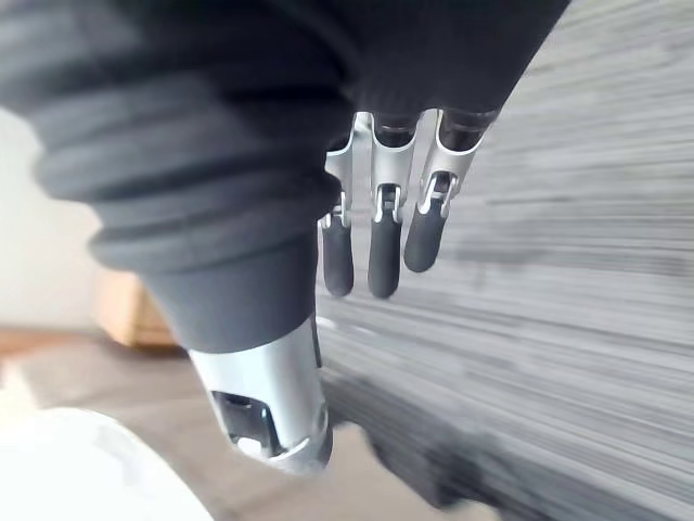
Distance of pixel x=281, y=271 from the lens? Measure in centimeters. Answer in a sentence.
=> Measured from the camera, pixel x=281, y=271 is 6.4 cm away.
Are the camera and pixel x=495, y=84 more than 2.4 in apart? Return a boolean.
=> True
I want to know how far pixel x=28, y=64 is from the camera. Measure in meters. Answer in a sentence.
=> In camera coordinates, pixel x=28, y=64 has a depth of 0.043 m.
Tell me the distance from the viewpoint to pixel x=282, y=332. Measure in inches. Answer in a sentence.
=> Pixel x=282, y=332 lies at roughly 2.8 in from the camera.
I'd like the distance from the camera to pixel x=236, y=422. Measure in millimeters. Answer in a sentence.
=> Pixel x=236, y=422 lies at roughly 91 mm from the camera.
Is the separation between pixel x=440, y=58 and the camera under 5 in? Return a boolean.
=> True
